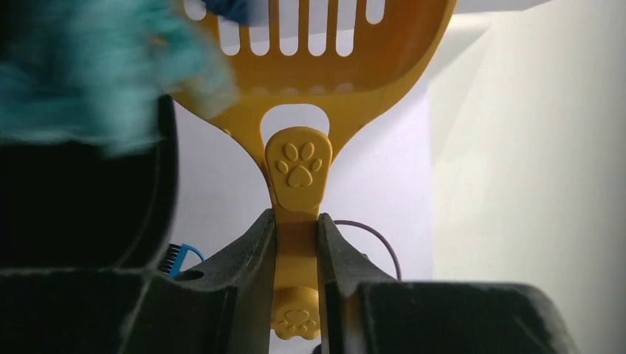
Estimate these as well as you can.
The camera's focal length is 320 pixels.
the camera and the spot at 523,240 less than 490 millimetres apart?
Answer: Nope.
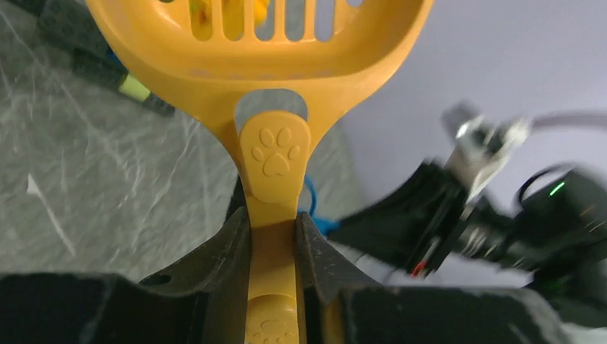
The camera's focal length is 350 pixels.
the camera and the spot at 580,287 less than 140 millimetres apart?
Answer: Nope.
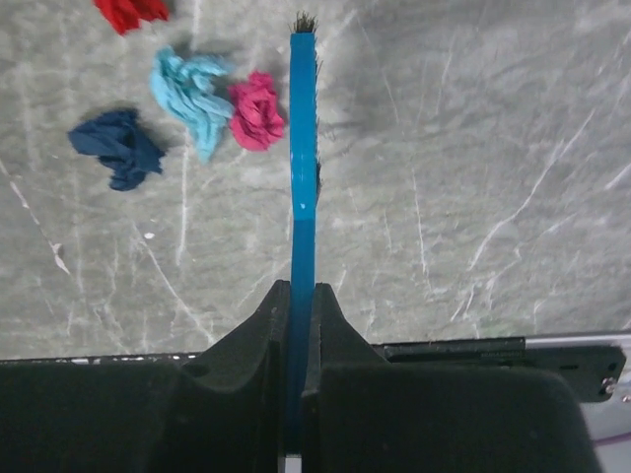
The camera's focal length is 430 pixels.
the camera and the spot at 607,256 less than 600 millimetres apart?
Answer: Yep.
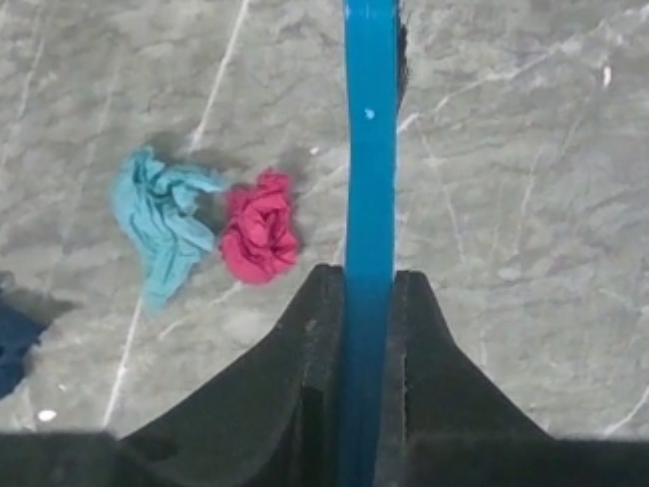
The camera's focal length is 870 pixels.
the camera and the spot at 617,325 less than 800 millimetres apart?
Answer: Yep.
